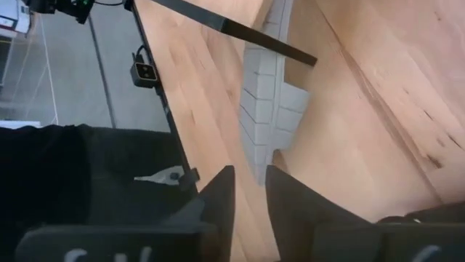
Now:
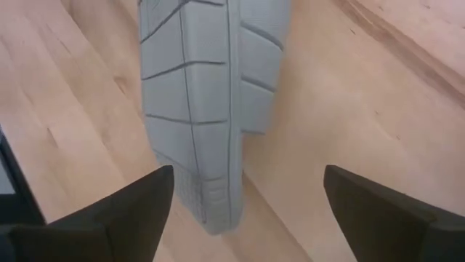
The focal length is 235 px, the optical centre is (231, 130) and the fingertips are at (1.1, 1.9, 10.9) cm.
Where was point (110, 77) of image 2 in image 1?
[224, 89]
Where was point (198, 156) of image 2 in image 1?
[256, 155]
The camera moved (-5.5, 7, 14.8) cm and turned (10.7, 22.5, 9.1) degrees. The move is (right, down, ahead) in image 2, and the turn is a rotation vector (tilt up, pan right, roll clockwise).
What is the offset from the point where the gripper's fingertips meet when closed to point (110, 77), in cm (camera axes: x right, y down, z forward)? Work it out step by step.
Same point in image 1: (224, 89)
Lens distortion: small
Corrected for the turn = (224, 89) rotated by (-10.7, -22.5, -9.1) degrees = (123, 141)
Disparity in y = 141 - 77 = 64 px
Pixels from centre = 141 - 130 = 11 px
Depth = (focal length × move down - pixels from centre × move ahead) / disparity = (235 × 7 - 11 × 14.8) / 64 = (1645 - 162.8) / 64 = 1482.2 / 64 = 23.2 cm
Right of the camera = (x - centre x) × depth / focal length = (110 - 231) × 23.2 / 235 = -11.9 cm
Down from the camera = (y - centre y) × depth / focal length = (77 - 130) × 23.2 / 235 = -5.2 cm
From the fingertips = (right, down, depth) - fingertips = (-11.9, -5.2, 23.2) - (1.1, 1.9, 10.9) = (-13.0, -7.1, 12.3) cm
Would closing now pinch that exact spot? no
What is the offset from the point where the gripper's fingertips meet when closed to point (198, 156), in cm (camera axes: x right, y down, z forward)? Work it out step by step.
Same point in image 1: (256, 155)
Lens distortion: small
Corrected for the turn = (256, 155) rotated by (-10.7, -22.5, -9.1) degrees = (169, 206)
Disparity in y = 206 - 156 = 50 px
Pixels from centre = 206 - 130 = 76 px
Depth = (focal length × move down - pixels from centre × move ahead) / disparity = (235 × 7 - 76 × 14.8) / 50 = (1645 - 1124.8) / 50 = 520.2 / 50 = 10.4 cm
Right of the camera = (x - centre x) × depth / focal length = (198 - 231) × 10.4 / 235 = -1.5 cm
Down from the camera = (y - centre y) × depth / focal length = (156 - 130) × 10.4 / 235 = 1.2 cm
From the fingertips = (right, down, depth) - fingertips = (-1.5, 1.2, 10.4) - (1.1, 1.9, 10.9) = (-2.6, -0.7, -0.5) cm
Would closing now pinch that exact spot? maybe
